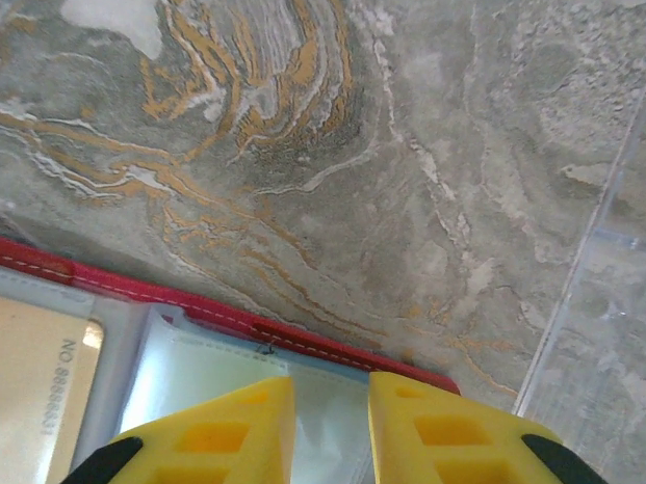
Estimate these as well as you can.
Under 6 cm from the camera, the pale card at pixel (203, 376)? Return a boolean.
false
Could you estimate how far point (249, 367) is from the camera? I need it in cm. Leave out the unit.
9.8
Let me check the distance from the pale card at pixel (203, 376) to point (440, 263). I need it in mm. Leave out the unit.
64
